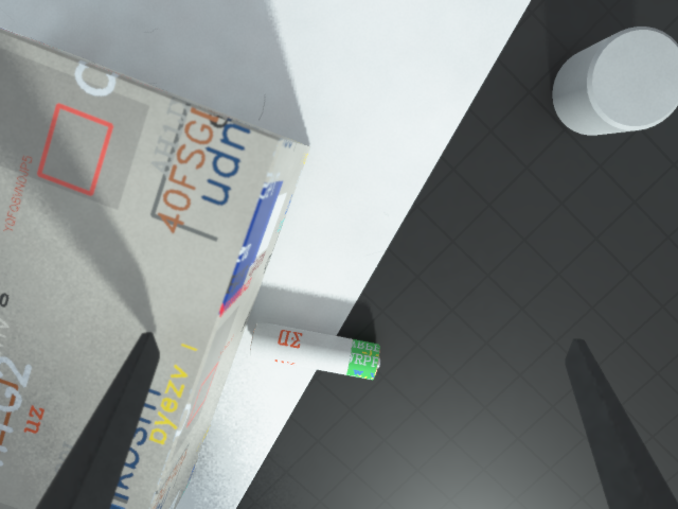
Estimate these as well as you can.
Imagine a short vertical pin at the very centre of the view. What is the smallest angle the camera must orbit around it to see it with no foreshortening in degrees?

80

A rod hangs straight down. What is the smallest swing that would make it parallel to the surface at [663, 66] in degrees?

90

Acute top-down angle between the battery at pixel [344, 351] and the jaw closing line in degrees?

10

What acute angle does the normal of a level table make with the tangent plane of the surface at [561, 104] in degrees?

0

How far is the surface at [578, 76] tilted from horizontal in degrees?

90

